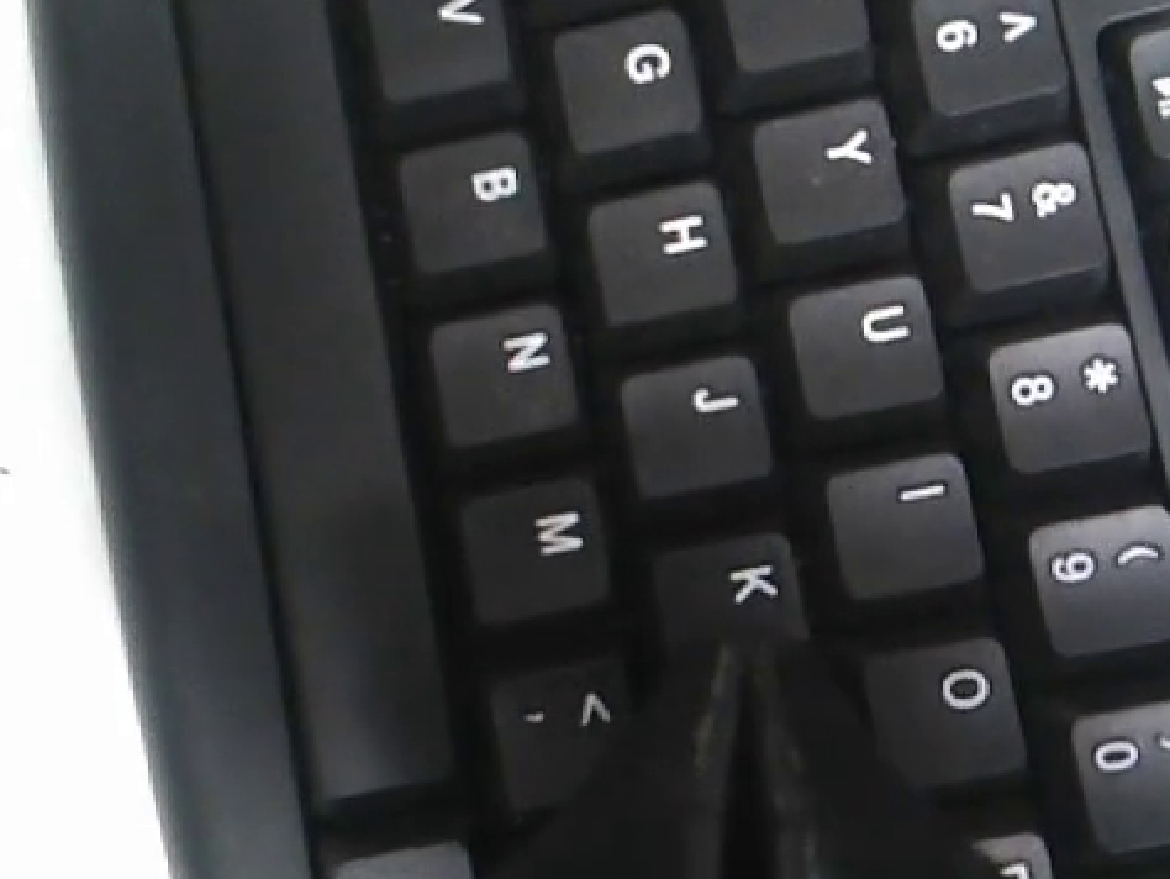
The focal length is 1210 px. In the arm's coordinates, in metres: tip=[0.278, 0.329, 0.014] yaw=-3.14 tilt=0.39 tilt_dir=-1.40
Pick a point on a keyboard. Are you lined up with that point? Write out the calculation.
Keyboard: pixel (914, 292)
Spot straight below the gripper: (744, 791)
Gap right in the image ≈ 0.016 m
Gap up in the image ≈ 0.052 m
Image right, in the arm's axes = (cos(yaw), sin(yaw)) = (cos(-3.14), sin(-3.14)) = (-1.000, -0.002)
Image up, in the arm's axes = (-sin(yaw), cos(yaw)) = (0.002, -1.000)
Move = gap right × image right + gap up × image up = 0.016 × (-1.000, -0.002) + 0.052 × (0.002, -1.000) = (-0.016, -0.052) m
Target = tip + move = (0.278, 0.329) + (-0.016, -0.052) = (0.262, 0.277) m
Distance to move = √((-0.016)² + (-0.052)²) = 0.054 m
Lined up (within 0.02 m)? 0.054 ≥ 0.02, so no
